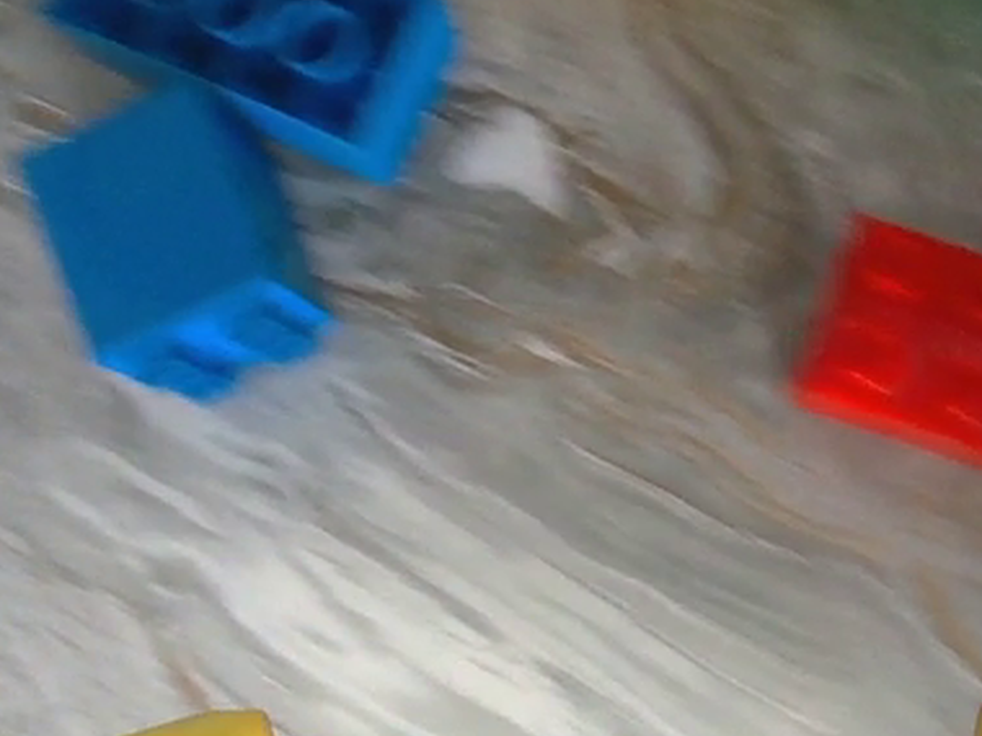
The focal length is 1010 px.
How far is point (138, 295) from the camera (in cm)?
15.8
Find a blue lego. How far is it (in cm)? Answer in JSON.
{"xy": [329, 47], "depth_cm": 17.5}
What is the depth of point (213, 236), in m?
0.16
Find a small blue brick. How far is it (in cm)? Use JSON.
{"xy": [161, 205], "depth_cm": 16.0}
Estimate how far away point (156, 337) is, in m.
0.16
